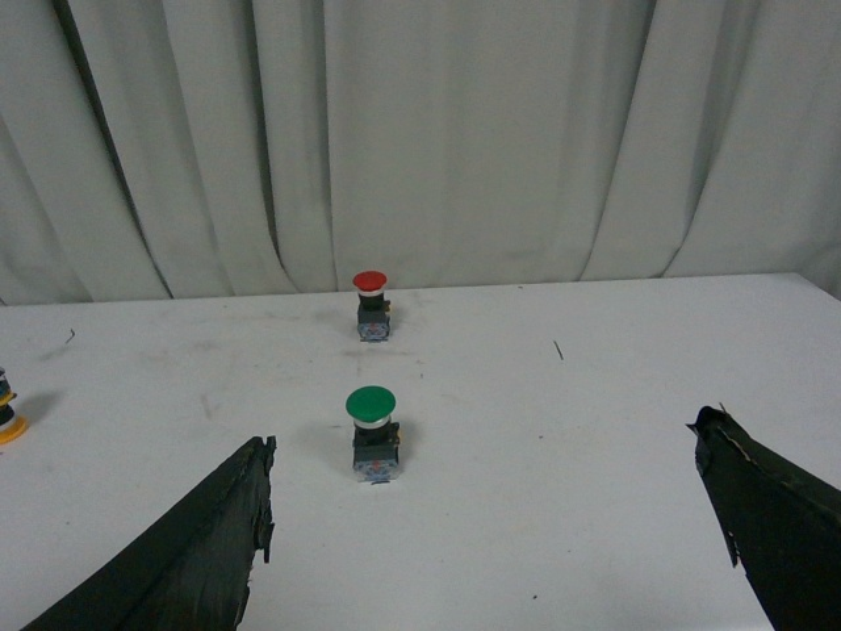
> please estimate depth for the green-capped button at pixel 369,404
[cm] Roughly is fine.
41 cm.
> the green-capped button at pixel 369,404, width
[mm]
38 mm.
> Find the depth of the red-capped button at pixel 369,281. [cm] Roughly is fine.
58 cm.
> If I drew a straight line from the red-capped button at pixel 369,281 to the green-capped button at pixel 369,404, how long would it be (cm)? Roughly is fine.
21 cm.
